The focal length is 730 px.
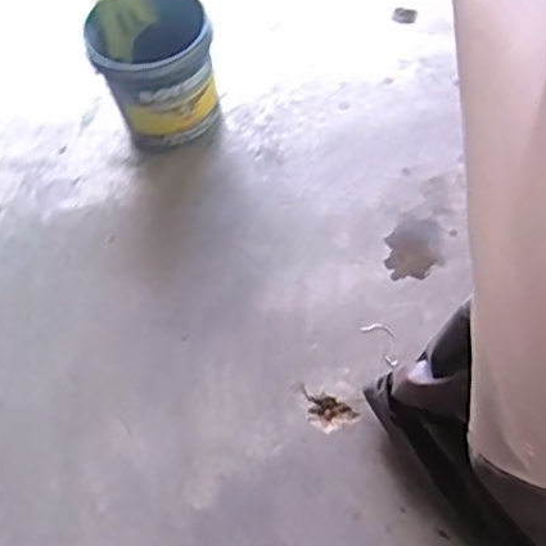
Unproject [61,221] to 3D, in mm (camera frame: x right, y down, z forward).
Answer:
(-535, -131, 1856)

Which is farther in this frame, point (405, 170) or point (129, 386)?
point (405, 170)

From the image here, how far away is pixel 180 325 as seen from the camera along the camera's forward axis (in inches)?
64.90

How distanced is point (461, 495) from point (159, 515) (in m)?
0.578

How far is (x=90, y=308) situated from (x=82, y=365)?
0.464 feet

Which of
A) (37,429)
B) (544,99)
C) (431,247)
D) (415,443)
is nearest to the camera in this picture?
(544,99)

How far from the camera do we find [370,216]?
178.3 cm

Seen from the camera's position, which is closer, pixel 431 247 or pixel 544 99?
pixel 544 99

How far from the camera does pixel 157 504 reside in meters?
1.446

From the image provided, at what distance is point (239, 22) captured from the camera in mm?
2299

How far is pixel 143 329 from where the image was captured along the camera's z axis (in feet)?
5.409

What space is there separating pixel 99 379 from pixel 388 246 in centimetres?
72.8

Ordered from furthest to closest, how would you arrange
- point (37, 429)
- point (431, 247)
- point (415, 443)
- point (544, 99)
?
point (431, 247) → point (37, 429) → point (415, 443) → point (544, 99)

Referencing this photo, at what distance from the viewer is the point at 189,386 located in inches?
61.64

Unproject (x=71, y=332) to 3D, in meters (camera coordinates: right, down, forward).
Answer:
(-0.455, 0.132, 1.666)

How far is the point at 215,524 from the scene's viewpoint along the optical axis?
1419 millimetres

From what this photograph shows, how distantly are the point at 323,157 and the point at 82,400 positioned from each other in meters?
0.841

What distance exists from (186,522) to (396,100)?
1.288 metres

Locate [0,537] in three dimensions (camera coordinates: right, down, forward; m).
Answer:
(-0.525, 0.510, 1.440)

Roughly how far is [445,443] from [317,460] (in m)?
0.264

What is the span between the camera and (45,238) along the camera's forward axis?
1.831 m

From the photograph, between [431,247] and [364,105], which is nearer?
[431,247]

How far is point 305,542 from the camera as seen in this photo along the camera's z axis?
4.516 feet
